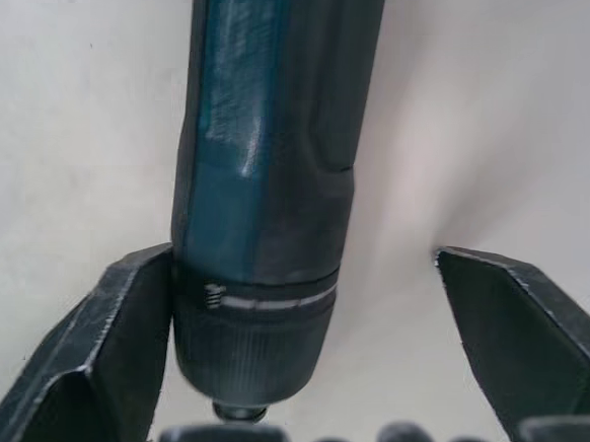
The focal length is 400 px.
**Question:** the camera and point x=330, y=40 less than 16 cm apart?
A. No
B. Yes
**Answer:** B.

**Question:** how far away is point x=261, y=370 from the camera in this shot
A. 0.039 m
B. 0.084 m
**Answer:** B.

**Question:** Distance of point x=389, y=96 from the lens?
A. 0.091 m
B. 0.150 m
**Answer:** A.

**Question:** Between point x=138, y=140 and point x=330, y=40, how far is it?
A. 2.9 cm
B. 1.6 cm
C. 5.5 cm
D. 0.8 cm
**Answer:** C.

